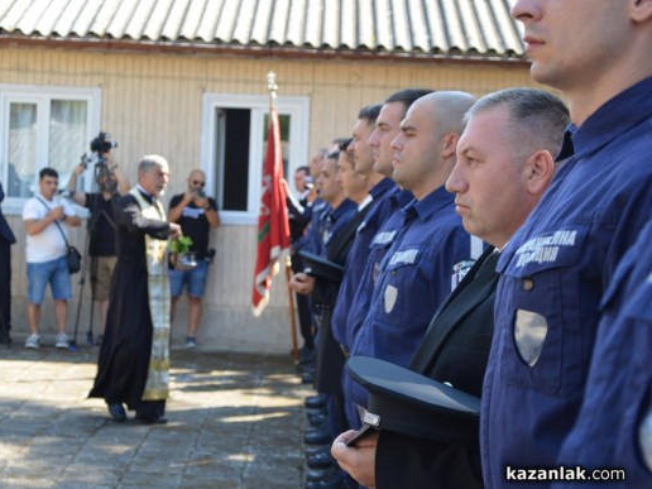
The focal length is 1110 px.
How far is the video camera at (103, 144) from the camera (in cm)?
1189.1
